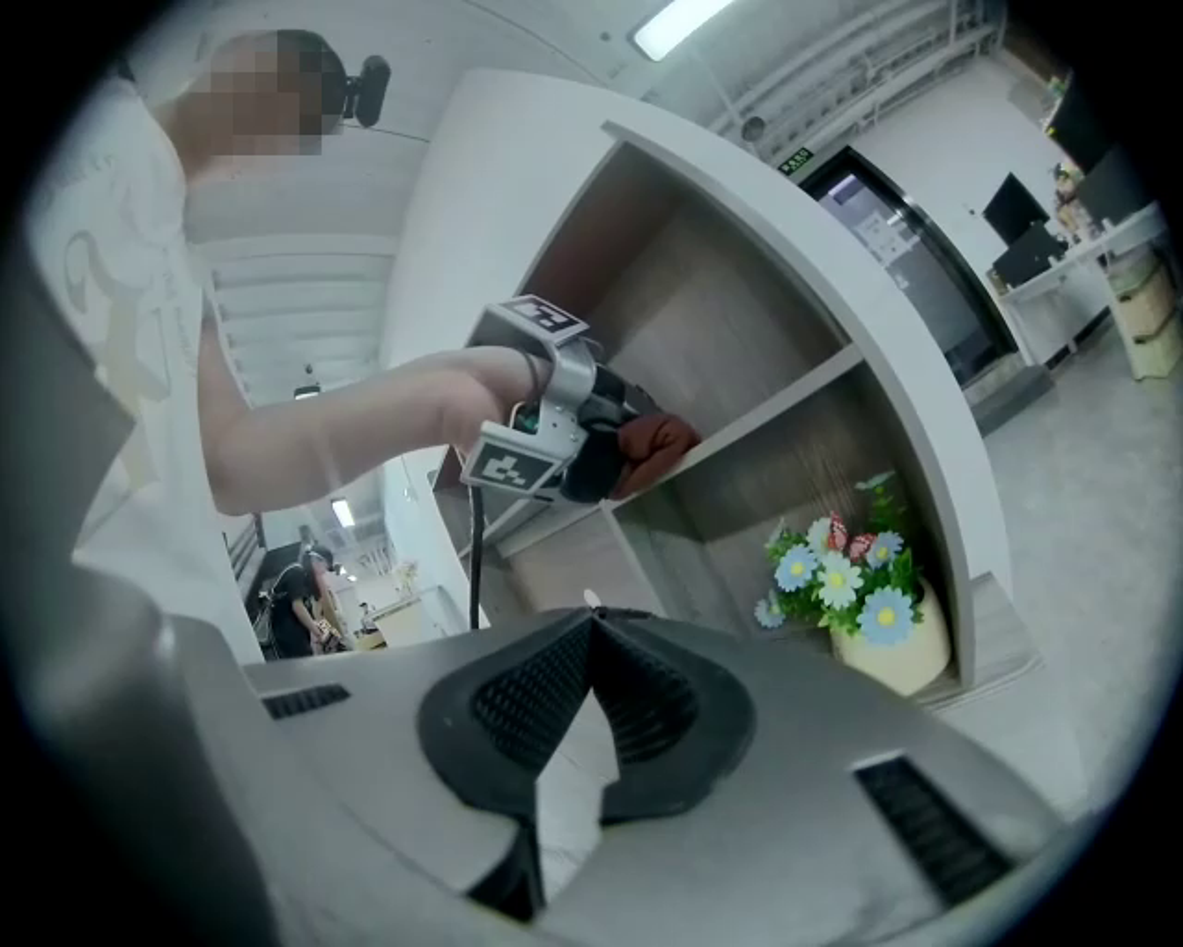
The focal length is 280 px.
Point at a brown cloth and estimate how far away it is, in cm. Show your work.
Position in the image: (655, 442)
Endpoints: (623, 426), (662, 475)
Apparent span = sqrt((662 - 623)^2 + (475 - 426)^2) = 63 px
Real span: about 5.0 cm
Depth = focal length * real span / apparent span = 280 * 5.0 / 63 = 22.2 cm
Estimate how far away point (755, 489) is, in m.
0.314
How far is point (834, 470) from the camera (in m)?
0.249
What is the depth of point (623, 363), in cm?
40.1
